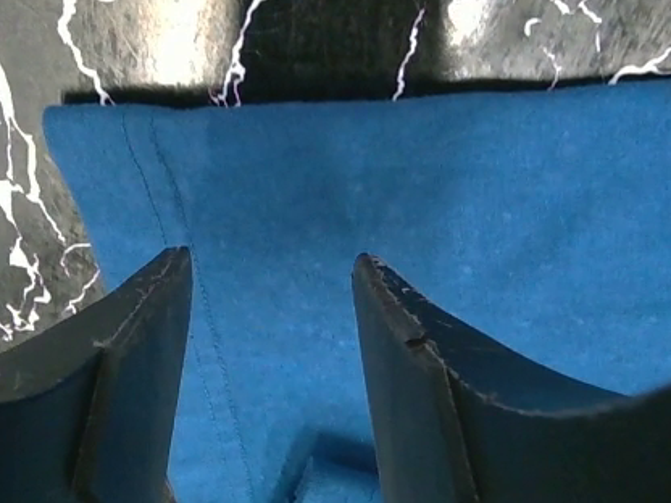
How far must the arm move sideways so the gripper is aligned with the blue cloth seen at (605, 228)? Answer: 3.1 in to the right.
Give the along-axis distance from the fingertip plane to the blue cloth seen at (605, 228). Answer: 0.3 in.
